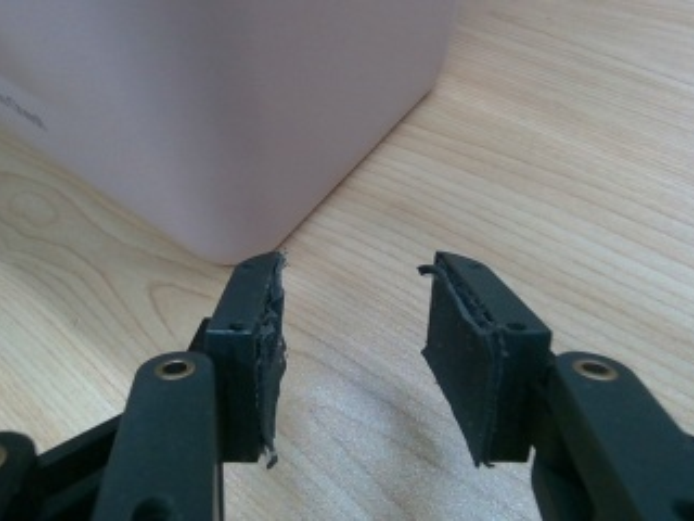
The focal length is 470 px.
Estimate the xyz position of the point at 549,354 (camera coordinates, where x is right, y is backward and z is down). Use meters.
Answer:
(0.031, -0.074, 0.015)

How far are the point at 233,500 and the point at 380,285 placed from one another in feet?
0.250

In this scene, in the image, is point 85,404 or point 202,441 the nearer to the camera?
point 202,441

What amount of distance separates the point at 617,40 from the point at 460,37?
2.95 inches

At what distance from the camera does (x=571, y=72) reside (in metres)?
0.222

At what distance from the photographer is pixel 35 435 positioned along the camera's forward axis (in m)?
0.127

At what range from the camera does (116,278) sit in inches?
6.15

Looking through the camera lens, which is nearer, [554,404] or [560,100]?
[554,404]

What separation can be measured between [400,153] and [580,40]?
123 millimetres

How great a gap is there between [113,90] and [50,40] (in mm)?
16

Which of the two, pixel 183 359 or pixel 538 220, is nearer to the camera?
pixel 183 359

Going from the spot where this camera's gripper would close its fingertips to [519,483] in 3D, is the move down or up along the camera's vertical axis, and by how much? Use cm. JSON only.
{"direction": "down", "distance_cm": 5.0}

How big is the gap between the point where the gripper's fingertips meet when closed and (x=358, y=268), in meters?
0.047

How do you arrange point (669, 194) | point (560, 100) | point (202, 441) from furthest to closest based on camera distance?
point (560, 100) > point (669, 194) > point (202, 441)

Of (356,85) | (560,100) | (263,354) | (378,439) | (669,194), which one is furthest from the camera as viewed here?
(560,100)

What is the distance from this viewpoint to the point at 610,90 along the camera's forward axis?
21.4 cm

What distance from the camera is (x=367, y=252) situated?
163 mm

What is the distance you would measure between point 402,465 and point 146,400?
8.4 centimetres

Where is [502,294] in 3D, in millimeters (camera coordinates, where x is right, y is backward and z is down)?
(27, -85, 6)

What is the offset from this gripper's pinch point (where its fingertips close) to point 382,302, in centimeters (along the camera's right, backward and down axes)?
(0.9, -4.0, 0.7)

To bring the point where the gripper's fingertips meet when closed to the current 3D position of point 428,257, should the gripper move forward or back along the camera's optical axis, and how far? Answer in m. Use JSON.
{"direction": "forward", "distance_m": 0.049}

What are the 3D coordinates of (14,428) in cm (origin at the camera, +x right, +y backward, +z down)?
(-9.5, -12.8, 4.8)

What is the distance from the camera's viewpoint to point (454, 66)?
0.737 ft

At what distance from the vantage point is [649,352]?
0.143 meters

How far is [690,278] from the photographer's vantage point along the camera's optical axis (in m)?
0.157

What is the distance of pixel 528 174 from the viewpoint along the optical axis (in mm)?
184

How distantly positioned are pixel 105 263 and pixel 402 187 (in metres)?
0.111
